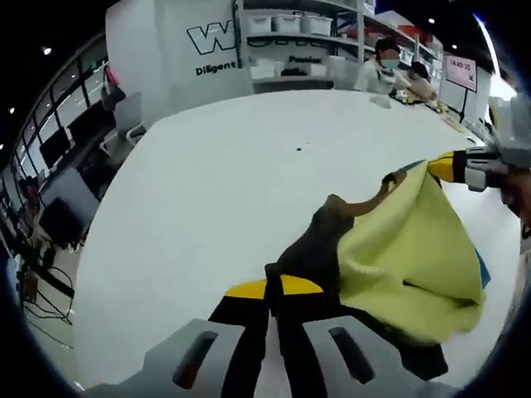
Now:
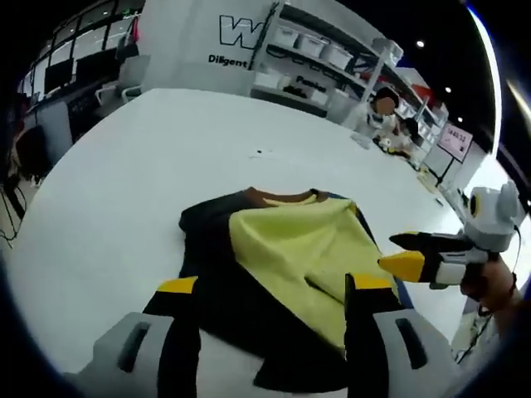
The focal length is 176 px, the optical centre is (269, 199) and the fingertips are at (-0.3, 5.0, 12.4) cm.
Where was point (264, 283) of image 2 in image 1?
[372, 312]
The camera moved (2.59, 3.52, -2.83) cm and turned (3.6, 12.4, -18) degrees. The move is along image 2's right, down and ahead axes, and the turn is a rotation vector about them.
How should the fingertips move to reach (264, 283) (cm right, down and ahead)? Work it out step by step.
Match in image 1: (372, 312)
Lens distortion: too large to triangulate
Depth: about 16.2 cm
Right of the camera: about -0.6 cm
Down from the camera: about 8.5 cm
Offset = (right, down, depth) - fingertips = (-0.6, 8.5, 16.2) - (-0.3, 5.0, 12.4) = (-0.3, 3.5, 3.8) cm
Is that point where the fingertips would close? no
